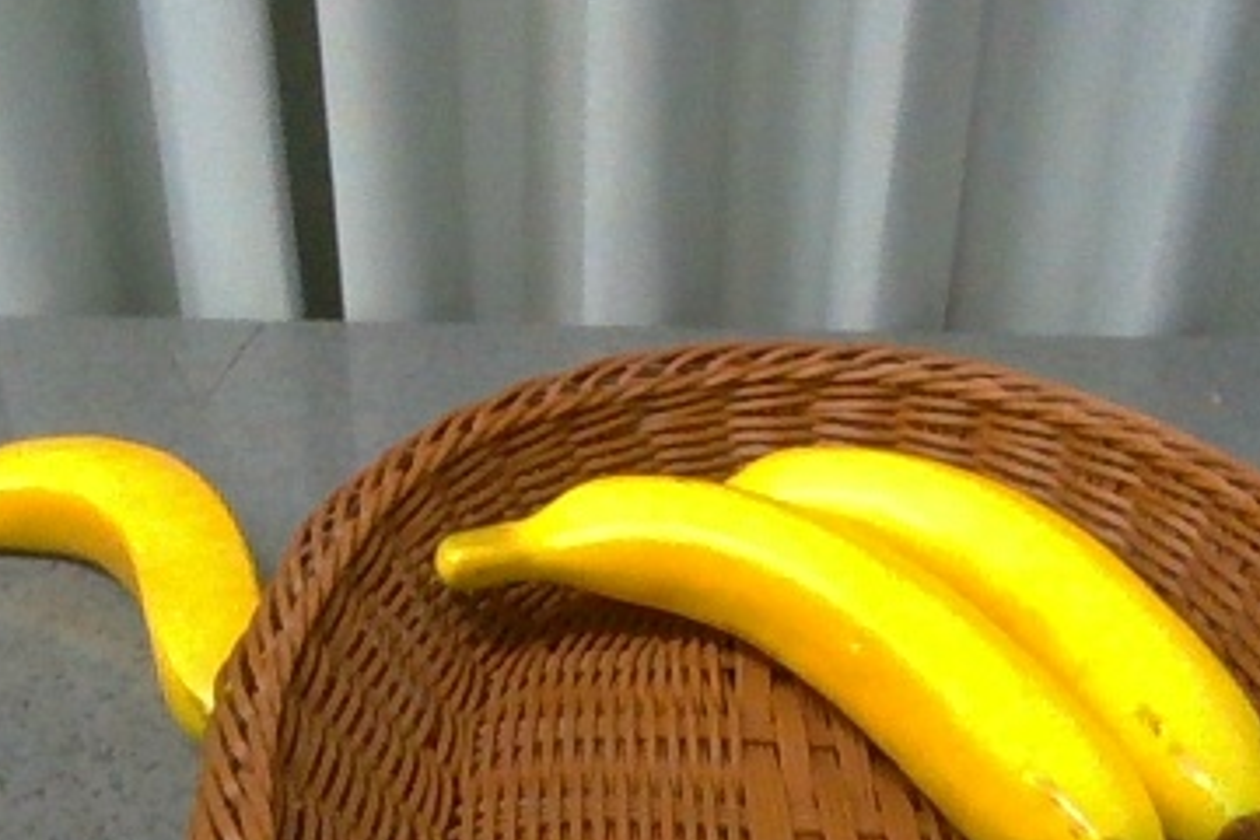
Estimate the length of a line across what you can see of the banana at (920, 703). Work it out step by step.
True size ≈ 16.9 cm
Edge pixels: (546, 506), (1159, 829)
Size in pixels = √((1159 - 546)² + (829 - 506)²) = 693 px
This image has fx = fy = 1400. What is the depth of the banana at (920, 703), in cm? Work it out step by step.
Depth = focal length × true size / size in pixels = 1400 × 16.9 / 693 = 34.1 cm
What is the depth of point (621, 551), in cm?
36.4
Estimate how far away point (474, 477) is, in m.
0.39
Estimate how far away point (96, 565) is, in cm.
45.1
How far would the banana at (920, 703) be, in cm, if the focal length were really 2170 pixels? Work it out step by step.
Depth = focal length × true size / size in pixels = 2170 × 16.9 / 693 = 52.9 cm
